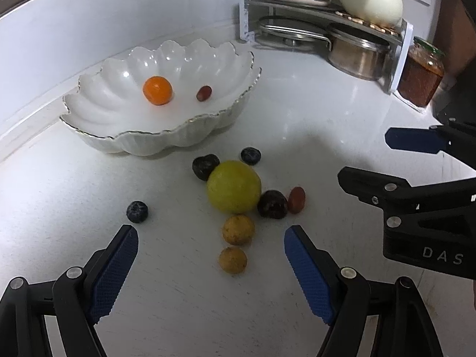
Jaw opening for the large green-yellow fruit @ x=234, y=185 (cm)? 4.6 centimeters
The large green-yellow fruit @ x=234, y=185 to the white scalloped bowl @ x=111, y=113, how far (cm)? 25.1 centimeters
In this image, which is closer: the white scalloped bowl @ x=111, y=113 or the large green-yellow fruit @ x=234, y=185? The large green-yellow fruit
